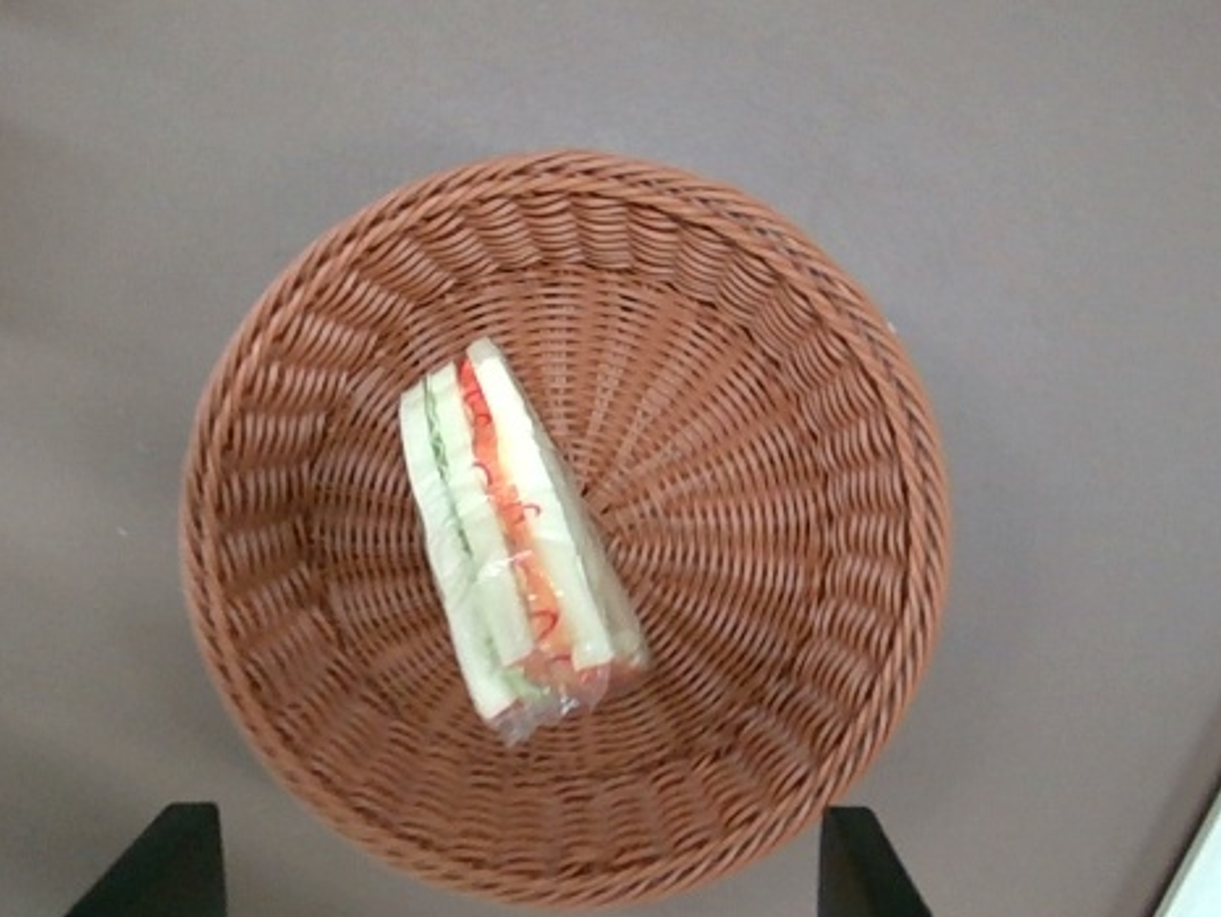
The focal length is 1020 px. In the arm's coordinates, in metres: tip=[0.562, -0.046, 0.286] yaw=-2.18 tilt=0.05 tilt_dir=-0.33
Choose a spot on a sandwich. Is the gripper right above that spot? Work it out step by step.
Sandwich: pixel (514, 546)
Spot straight below the gripper: (571, 601)
Offset right in the picture ≈ -0.019 m
Offset up in the picture ≈ 0.015 m
Picture right, in the arm's axes = (cos(yaw), sin(yaw)) = (cos(-2.18), sin(-2.18)) = (-0.572, -0.820)
Picture up, in the arm's axes = (-sin(yaw), cos(yaw)) = (0.820, -0.572)
Move = offset right · picture right + offset up · picture up = -0.019 · (-0.572, -0.820) + 0.015 · (0.820, -0.572) = (0.023, 0.007) m
Target = tip + move = (0.562, -0.046) + (0.023, 0.007) = (0.585, -0.039) m
Distance to move = √(0.023² + 0.007²) = 0.024 m
Lined up (within 0.02 m)? 0.024 ≥ 0.02, so no
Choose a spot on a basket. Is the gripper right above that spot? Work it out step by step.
Basket: pixel (808, 643)
Spot straight below the gripper: (571, 601)
Offset right in the picture ≈ 0.095 m
Offset up in the picture ≈ -0.042 m
Picture right, in the arm's axes = (cos(yaw), sin(yaw)) = (cos(-2.18), sin(-2.18)) = (-0.572, -0.820)
Picture up, in the arm's axes = (-sin(yaw), cos(yaw)) = (0.820, -0.572)
Move = offset right · picture right + offset up · picture up = 0.095 · (-0.572, -0.820) + (-0.042) · (0.820, -0.572) = (-0.089, -0.054) m
Target = tip + move = (0.562, -0.046) + (-0.089, -0.054) = (0.473, -0.100) m
Distance to move = √((-0.089)² + (-0.054)²) = 0.104 m
Lined up (within 0.02 m)? 0.104 ≥ 0.02, so no
